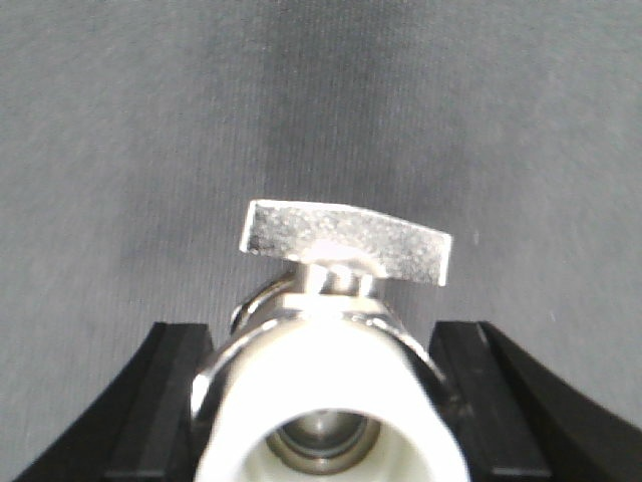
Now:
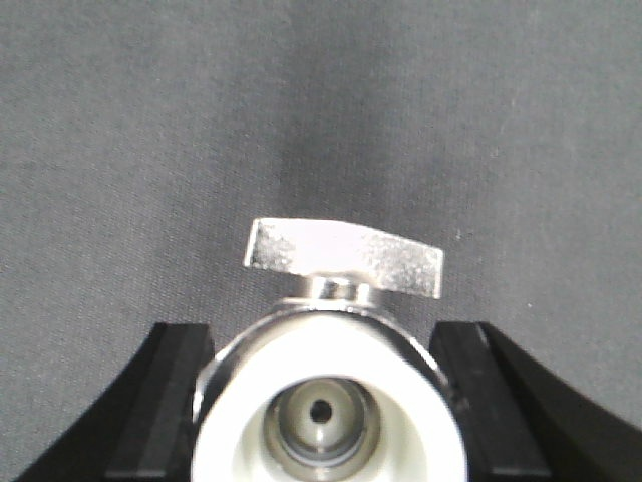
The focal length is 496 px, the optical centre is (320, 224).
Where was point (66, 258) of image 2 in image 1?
[15, 268]
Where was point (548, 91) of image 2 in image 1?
[595, 61]
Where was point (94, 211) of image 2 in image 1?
[44, 212]
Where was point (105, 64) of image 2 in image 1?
[44, 27]
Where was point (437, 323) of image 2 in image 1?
on the gripper
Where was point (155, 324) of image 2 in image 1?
on the gripper
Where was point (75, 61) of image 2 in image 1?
[7, 24]
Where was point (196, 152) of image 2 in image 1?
[162, 139]
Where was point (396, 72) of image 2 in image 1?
[409, 36]
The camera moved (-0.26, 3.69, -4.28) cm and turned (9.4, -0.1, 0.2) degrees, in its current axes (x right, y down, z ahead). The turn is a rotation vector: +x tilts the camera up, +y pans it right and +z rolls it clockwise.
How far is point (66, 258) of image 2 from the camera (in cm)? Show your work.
In image 1: (15, 268)
Lens distortion: small
Without the rotation = (15, 268) rotated by (-9.4, 0.1, -0.2) degrees = (8, 353)
Disparity in y = 353 − 258 = 95 px
Pixels from centre = 353 − 224 = 129 px
Depth = (focal length × move down − pixels from centre × move ahead) ÷ disparity = (496 × 3.69 − 129 × (-4.28)) ÷ 95 = (1830.24 − (-552.12)) ÷ 95 = 2382.36 ÷ 95 = 25.1 cm
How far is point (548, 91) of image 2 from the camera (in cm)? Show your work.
In image 1: (595, 61)
Lens distortion: small
Without the rotation = (595, 61) rotated by (-9.4, 0.1, -0.2) degrees = (585, 146)
Disparity in y = 146 − 91 = 55 px
Pixels from centre = 146 − 224 = -78 px
Depth = (focal length × move down − pixels from centre × move ahead) ÷ disparity = (496 × 3.69 − (-78) × (-4.28)) ÷ 55 = (1830.24 − 333.84) ÷ 55 = 1496.4 ÷ 55 = 27.2 cm
